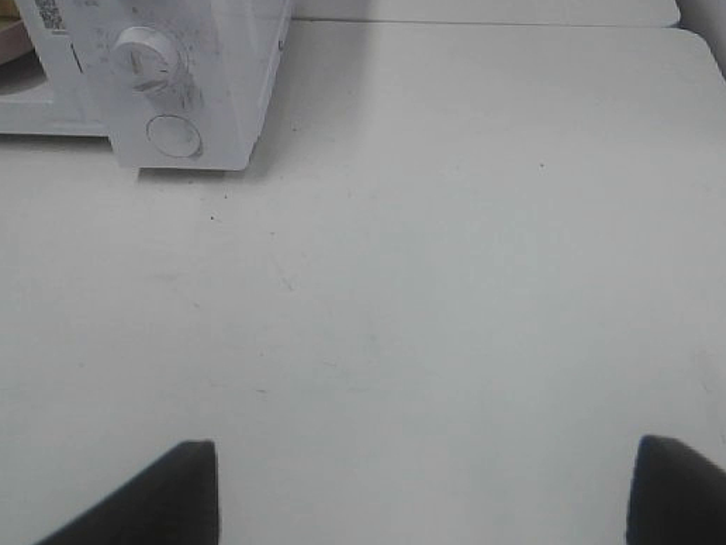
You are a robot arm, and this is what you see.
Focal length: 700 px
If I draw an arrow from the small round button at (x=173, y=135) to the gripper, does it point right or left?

Right.

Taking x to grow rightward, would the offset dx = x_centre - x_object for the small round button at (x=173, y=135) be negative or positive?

Positive.

